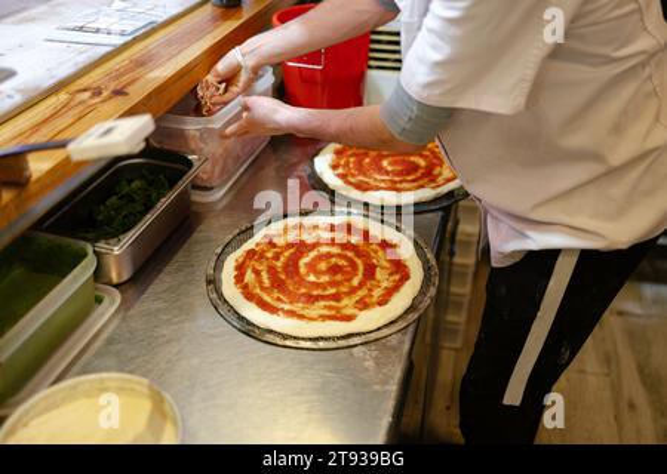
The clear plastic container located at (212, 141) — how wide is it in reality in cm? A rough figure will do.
16 centimeters
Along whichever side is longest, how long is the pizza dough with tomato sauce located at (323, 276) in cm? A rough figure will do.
32 centimeters
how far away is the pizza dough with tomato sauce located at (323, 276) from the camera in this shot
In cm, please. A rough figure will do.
154 centimeters
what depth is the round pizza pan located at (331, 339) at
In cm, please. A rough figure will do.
141 centimeters
